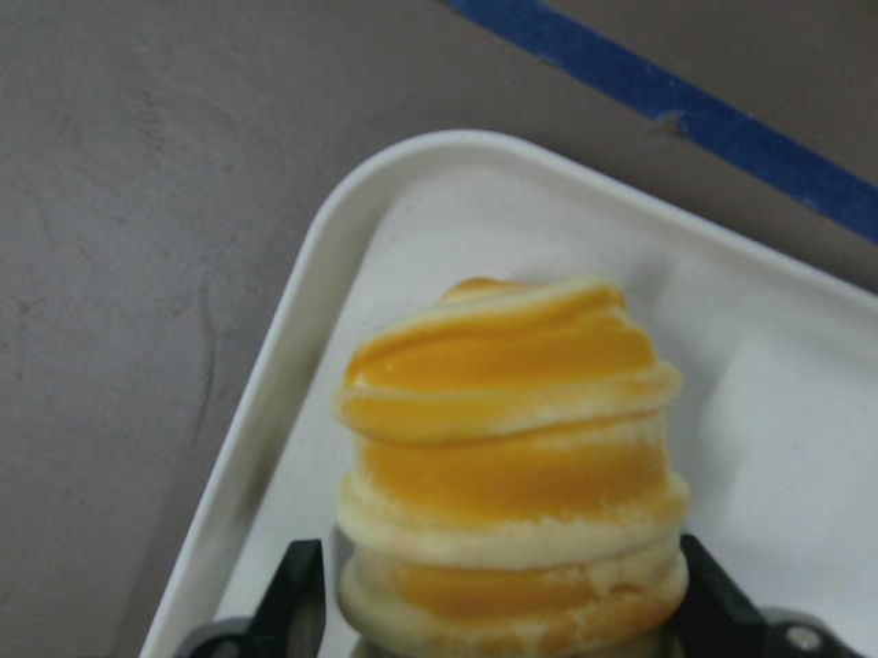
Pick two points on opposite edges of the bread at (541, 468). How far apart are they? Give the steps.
Actual span ≈ 5.6 cm
Opposite edges: (350, 468), (671, 468)
Span in pixels = 671 − 350 = 321 px
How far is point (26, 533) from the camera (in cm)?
15.9
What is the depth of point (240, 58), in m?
0.139
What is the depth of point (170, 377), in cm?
15.0
